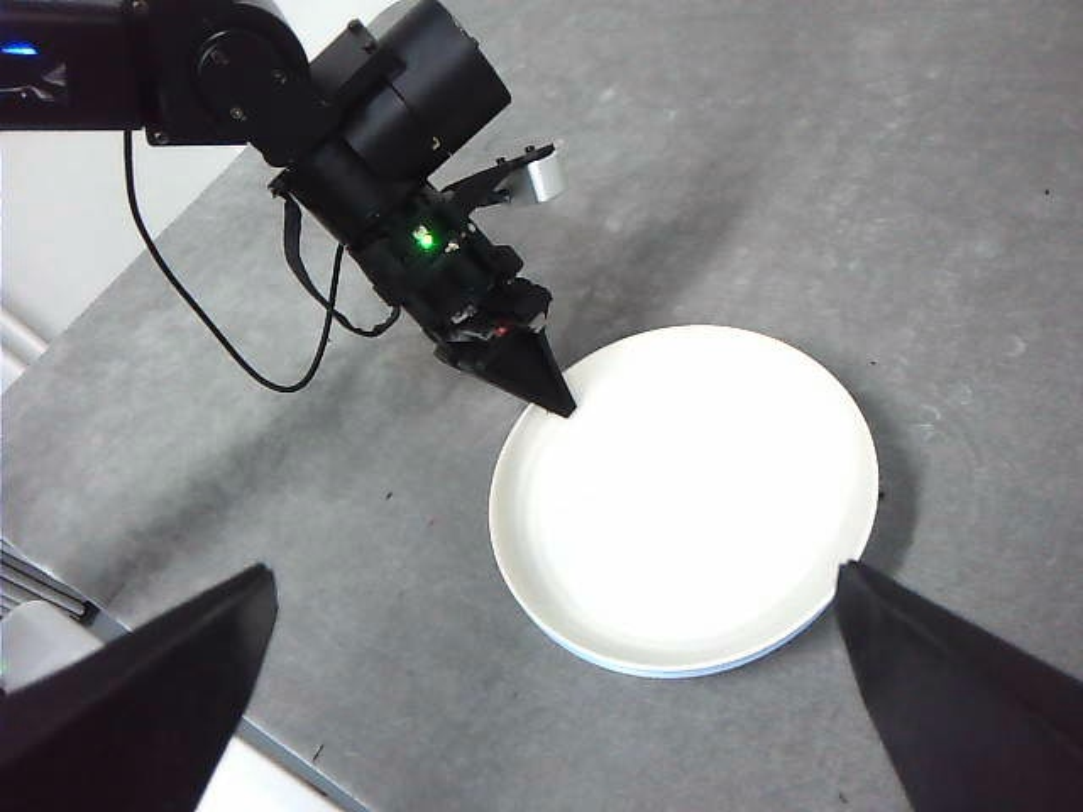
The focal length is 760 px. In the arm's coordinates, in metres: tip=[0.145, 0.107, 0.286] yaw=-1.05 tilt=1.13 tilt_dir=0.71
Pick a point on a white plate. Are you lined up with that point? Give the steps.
White plate: at (674, 525)
Spot straight below the gripper: below the picture
Gap right in the picture: about -0.027 m
Gap up in the picture: about 0.166 m
Picture right, in the arm's axes = (cos(yaw), sin(yaw)) = (cos(-1.05), sin(-1.05)) = (0.498, -0.867)
Picture up, in the arm's axes = (-sin(yaw), cos(yaw)) = (0.867, 0.498)
Move = gap right * picture right + gap up * picture up = -0.027 * (0.498, -0.867) + 0.166 * (0.867, 0.498) = (0.130, 0.106) m
Target = tip + move = (0.145, 0.107) + (0.130, 0.106) = (0.275, 0.213) m
Length of the move = sqrt(0.130^2 + 0.106^2) = 0.168 m
Lined up (within 0.02 m)? 0.168 >= 0.02, so no
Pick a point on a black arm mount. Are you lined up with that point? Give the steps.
Black arm mount: at (362, 122)
Spot straight below the gripper: below the picture
Gap right in the picture: about -0.109 m
Gap up in the picture: about 0.271 m
Picture right, in the arm's axes = (cos(yaw), sin(yaw)) = (cos(-1.05), sin(-1.05)) = (0.498, -0.867)
Picture up, in the arm's axes = (-sin(yaw), cos(yaw)) = (0.867, 0.498)
Move = gap right * picture right + gap up * picture up = -0.109 * (0.498, -0.867) + 0.271 * (0.867, 0.498) = (0.181, 0.229) m
Target = tip + move = (0.145, 0.107) + (0.181, 0.229) = (0.326, 0.336) m
Length of the move = sqrt(0.181^2 + 0.229^2) = 0.292 m
Lined up (within 0.02 m)? 0.292 >= 0.02, so no
